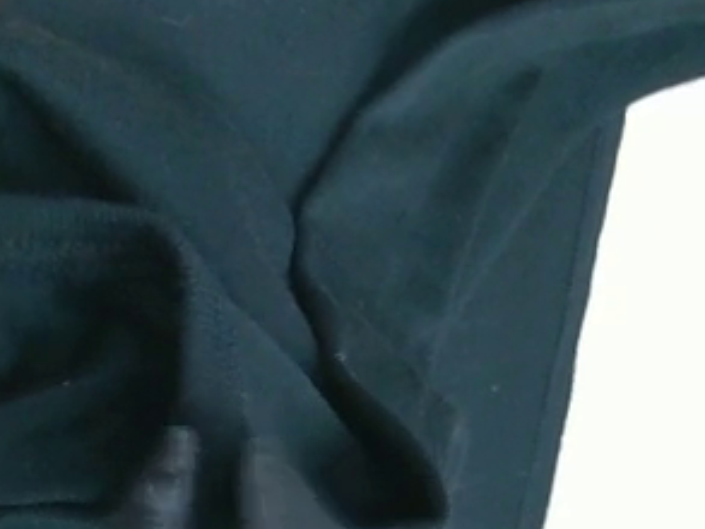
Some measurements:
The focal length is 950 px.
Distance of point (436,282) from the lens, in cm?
about 26.4 centimeters
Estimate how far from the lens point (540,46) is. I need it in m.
about 0.264 meters
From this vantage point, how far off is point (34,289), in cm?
about 15.3 centimeters
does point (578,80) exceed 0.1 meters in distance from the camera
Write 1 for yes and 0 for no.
1
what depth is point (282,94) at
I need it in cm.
about 21.8 centimeters
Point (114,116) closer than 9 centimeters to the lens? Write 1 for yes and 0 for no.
0
